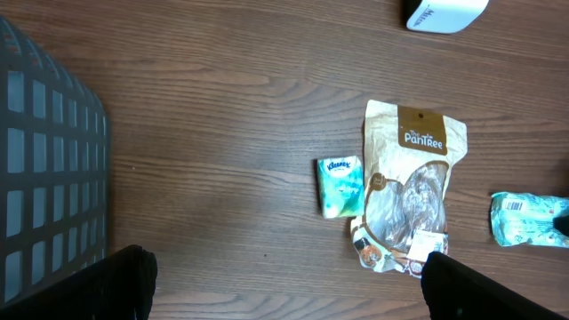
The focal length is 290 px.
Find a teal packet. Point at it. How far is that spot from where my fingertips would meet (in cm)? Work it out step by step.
Where the fingertips would meet: pixel (283, 262), depth ~ 9.5 cm
Teal packet: pixel (340, 170), depth ~ 36.0 cm
Ahead = object depth - fingertip depth = 36.0 - 9.5 = 26.5 cm
Right of the fingertips ~ 6.9 cm
Down from the fingertips ~ -2.2 cm
Distance = sqrt(ahead**2 + right**2 + down**2) = sqrt(26.5**2 + 6.9**2 + (-2.2)**2) = 27.5 cm
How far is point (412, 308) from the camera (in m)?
0.403
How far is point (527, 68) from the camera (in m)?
0.442
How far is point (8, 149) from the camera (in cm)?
16.4
